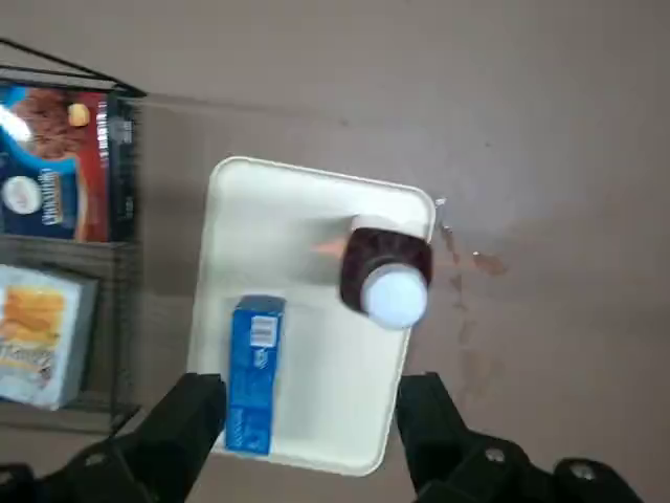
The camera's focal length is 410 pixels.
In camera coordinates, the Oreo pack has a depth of 45.4 cm.
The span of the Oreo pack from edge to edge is 5.3 cm.
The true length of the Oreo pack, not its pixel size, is 18.4 cm.
